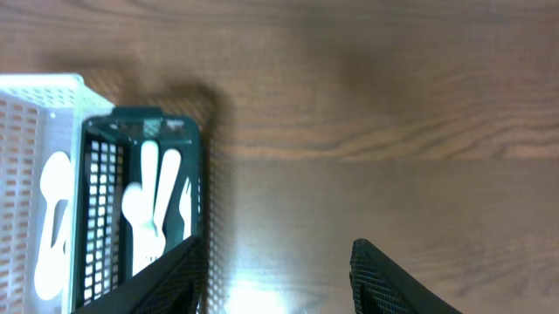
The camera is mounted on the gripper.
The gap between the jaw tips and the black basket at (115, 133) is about 31.5 centimeters.
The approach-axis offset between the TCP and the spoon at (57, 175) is 25.4 centimeters.
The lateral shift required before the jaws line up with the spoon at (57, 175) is 29.3 centimeters to the left.
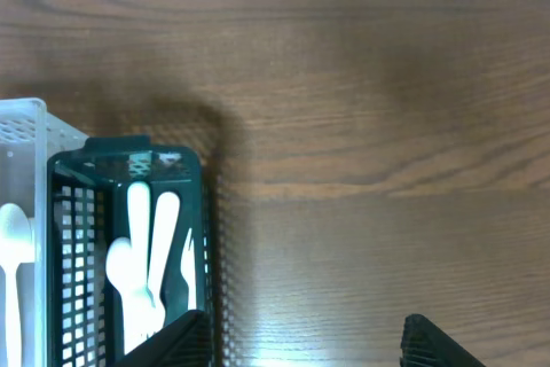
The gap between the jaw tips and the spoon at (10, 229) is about 40.4 centimeters.
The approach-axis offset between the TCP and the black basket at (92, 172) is 23.9 centimeters.
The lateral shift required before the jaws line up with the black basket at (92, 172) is 19.0 centimeters to the left.
